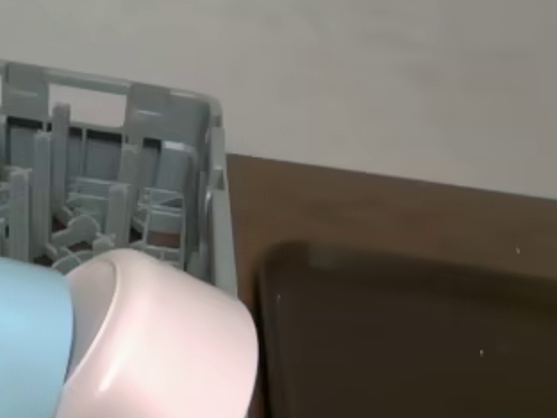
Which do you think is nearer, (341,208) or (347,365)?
(347,365)

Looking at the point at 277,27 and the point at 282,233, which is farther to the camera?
the point at 277,27

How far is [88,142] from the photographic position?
457 mm

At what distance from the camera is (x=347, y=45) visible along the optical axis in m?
0.594

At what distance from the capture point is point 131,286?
18.1cm

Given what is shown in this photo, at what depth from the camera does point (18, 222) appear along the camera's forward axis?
1.118 ft

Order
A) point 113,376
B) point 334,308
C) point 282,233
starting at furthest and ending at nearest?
point 282,233, point 334,308, point 113,376

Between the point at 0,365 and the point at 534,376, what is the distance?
1.191ft

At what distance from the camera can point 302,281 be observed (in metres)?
0.437

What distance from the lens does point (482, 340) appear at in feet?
1.406

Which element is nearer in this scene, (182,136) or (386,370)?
(386,370)

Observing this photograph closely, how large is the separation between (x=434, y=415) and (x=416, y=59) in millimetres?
380

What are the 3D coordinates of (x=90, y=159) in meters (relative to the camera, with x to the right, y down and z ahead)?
(-0.154, -0.040, 0.462)

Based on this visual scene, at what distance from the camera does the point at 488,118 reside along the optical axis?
65.6 cm

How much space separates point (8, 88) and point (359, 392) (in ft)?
1.104

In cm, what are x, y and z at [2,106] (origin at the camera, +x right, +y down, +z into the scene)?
(-21.5, -8.1, 43.4)

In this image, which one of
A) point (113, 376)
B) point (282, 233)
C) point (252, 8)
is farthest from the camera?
point (252, 8)

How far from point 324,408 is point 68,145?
28.4 centimetres

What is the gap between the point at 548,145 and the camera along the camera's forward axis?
0.684 metres

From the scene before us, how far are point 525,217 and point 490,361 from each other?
0.290 meters

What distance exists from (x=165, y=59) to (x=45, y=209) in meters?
0.232

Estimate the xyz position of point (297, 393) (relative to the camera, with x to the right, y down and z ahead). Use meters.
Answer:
(0.010, 0.107, 0.333)

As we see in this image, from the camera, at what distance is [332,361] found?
0.367 meters
